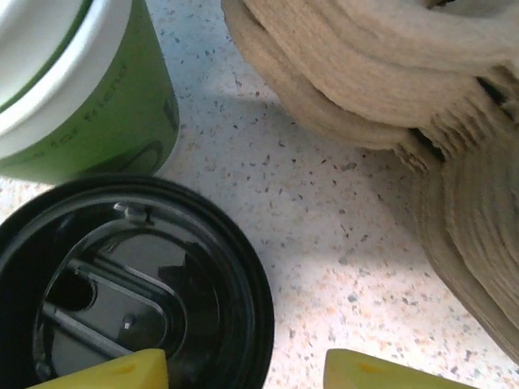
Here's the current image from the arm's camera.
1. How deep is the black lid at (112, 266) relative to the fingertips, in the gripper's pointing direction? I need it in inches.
1.6 inches
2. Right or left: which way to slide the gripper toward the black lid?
Left
